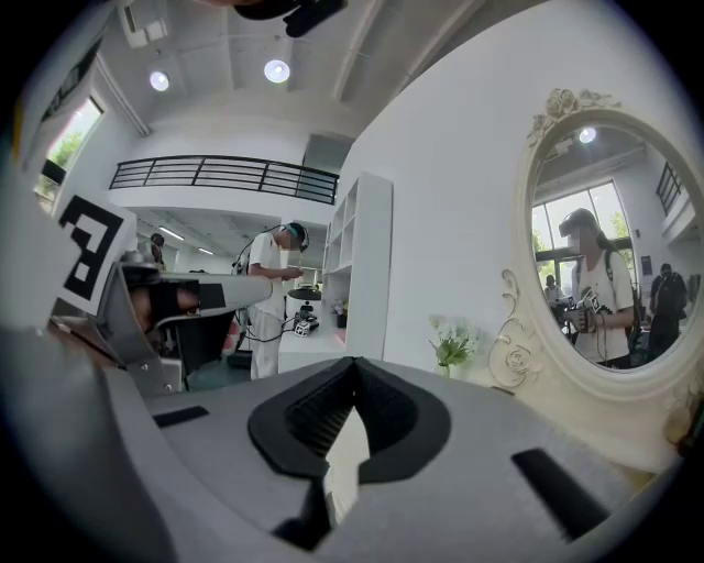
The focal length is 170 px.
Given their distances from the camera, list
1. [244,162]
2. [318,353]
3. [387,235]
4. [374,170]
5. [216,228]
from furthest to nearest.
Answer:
[216,228], [244,162], [374,170], [387,235], [318,353]

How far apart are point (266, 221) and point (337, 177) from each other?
1783 millimetres

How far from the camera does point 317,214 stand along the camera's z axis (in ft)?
9.791

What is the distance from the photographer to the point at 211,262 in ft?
15.267

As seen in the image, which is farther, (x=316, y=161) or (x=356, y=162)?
(x=316, y=161)

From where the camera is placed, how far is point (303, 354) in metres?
0.806

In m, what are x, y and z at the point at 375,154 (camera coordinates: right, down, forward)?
(0.217, -1.230, 1.429)

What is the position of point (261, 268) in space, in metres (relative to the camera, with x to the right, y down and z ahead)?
(-0.642, -0.061, 1.064)

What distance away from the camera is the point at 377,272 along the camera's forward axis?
968 mm

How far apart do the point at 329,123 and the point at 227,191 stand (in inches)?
118.48

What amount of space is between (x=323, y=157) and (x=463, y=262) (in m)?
4.355

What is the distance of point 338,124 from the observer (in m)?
3.375

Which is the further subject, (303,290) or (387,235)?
(303,290)

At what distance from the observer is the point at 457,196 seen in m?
0.555

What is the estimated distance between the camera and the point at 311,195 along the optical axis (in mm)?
3191

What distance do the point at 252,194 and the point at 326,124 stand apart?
264.8cm

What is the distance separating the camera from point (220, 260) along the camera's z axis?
477.0cm

